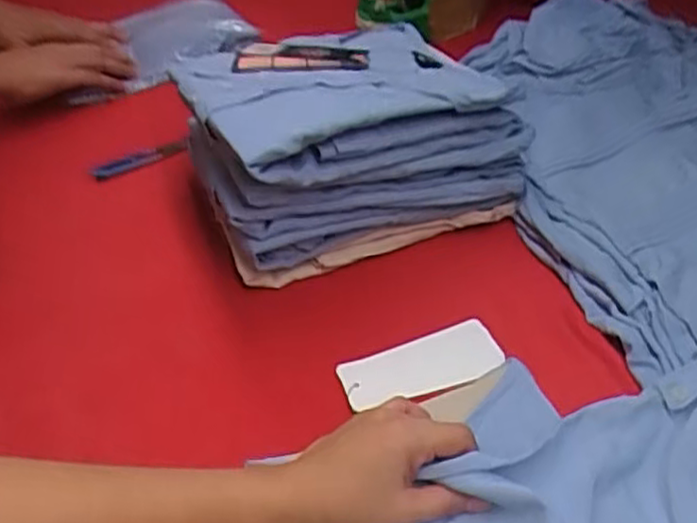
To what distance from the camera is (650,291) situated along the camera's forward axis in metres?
0.534

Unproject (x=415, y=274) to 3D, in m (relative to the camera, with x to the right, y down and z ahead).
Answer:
(0.058, 0.011, 0.630)

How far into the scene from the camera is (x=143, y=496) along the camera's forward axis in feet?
1.275

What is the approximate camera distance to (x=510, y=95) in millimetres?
602

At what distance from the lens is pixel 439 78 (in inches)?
25.59

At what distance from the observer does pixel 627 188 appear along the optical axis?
2.058ft

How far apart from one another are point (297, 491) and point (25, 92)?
0.638 metres

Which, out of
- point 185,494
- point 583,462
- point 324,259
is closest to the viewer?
point 185,494

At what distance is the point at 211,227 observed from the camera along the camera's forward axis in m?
0.642

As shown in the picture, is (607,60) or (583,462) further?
(607,60)

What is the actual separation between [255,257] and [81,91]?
42.6 cm

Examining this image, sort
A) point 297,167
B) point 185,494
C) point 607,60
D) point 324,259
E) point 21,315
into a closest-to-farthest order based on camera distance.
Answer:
point 185,494 → point 297,167 → point 324,259 → point 607,60 → point 21,315

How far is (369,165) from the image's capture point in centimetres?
55.8

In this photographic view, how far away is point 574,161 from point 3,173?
0.653m

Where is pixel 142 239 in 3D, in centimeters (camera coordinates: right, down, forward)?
(-21.8, -2.3, 76.1)

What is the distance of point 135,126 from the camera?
2.465ft

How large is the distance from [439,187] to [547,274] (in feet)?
0.376

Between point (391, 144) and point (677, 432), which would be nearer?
point (677, 432)

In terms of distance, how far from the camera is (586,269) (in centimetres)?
55.6

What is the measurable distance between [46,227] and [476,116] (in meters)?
0.525

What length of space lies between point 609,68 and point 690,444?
1.448 ft

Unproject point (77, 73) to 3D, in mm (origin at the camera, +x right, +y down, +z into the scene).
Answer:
(-336, -234, 892)

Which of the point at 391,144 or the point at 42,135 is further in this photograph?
the point at 42,135
